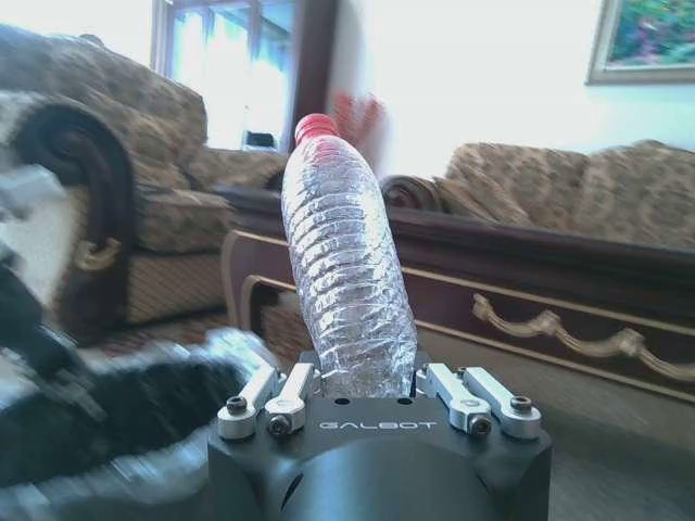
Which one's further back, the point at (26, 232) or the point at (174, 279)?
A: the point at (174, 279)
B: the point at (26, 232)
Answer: A
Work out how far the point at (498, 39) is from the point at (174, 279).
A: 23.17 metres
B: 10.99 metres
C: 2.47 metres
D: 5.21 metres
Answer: C
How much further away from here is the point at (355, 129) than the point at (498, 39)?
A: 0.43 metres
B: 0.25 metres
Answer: A
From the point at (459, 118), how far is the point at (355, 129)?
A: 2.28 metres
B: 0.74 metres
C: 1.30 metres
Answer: B
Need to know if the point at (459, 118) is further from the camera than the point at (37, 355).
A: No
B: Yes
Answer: B
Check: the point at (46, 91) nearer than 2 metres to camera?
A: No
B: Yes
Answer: B
